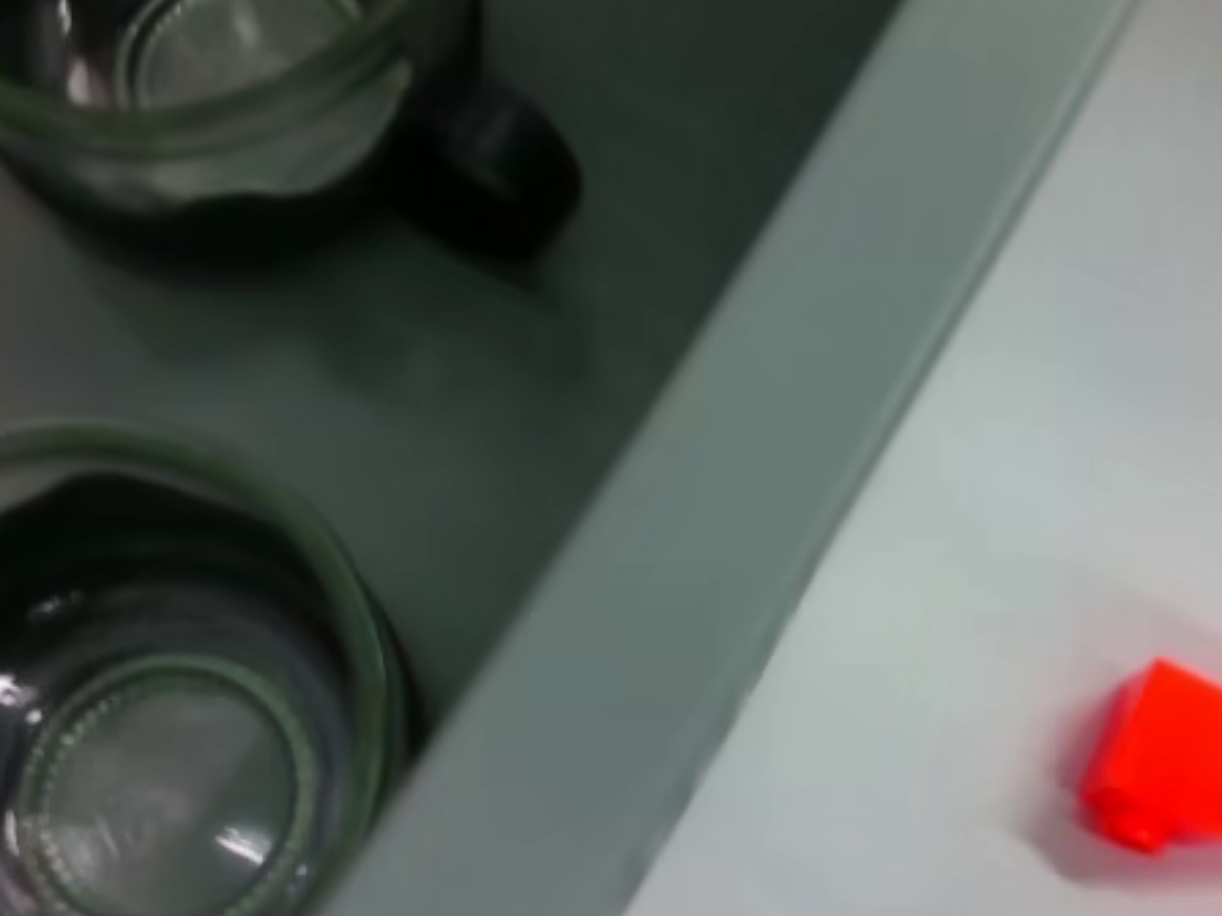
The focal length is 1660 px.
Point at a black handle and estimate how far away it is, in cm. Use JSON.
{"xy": [482, 170], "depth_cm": 22.8}
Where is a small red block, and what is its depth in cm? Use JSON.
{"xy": [1193, 761], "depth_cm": 22.0}
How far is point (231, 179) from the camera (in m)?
0.217
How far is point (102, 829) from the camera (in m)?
0.224
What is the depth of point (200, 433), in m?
0.245
